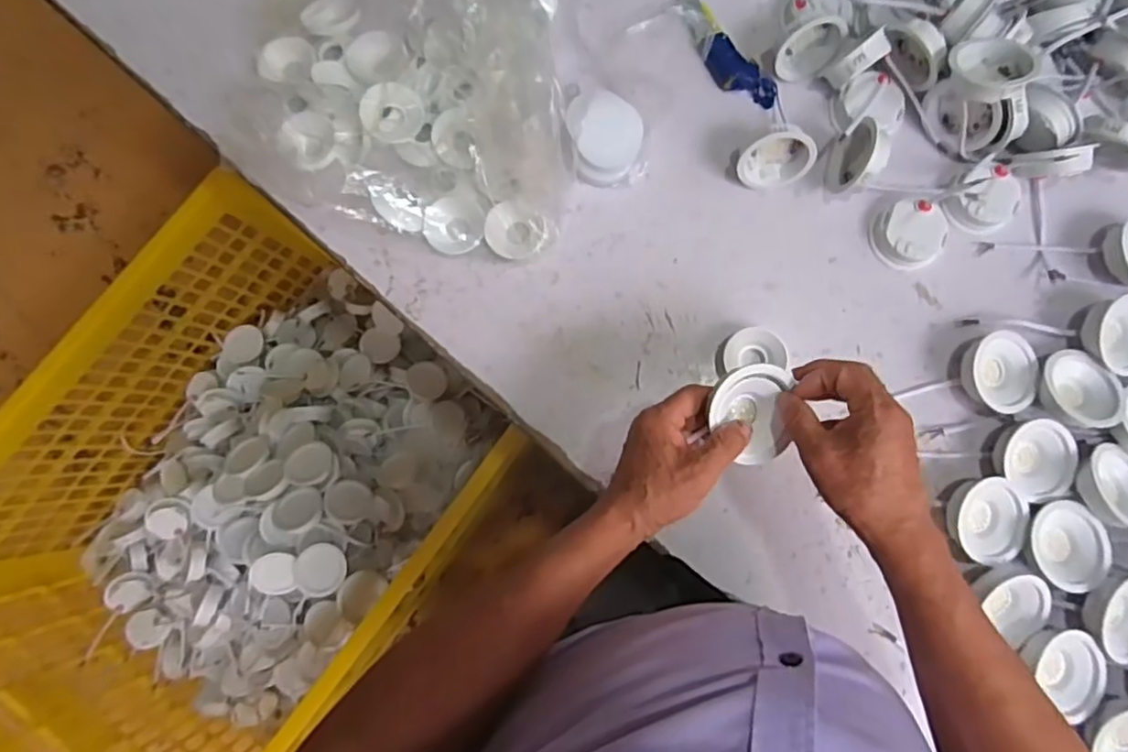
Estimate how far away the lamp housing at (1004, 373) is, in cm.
58.5
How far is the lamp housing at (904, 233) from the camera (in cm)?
61.9
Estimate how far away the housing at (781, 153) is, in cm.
61.4
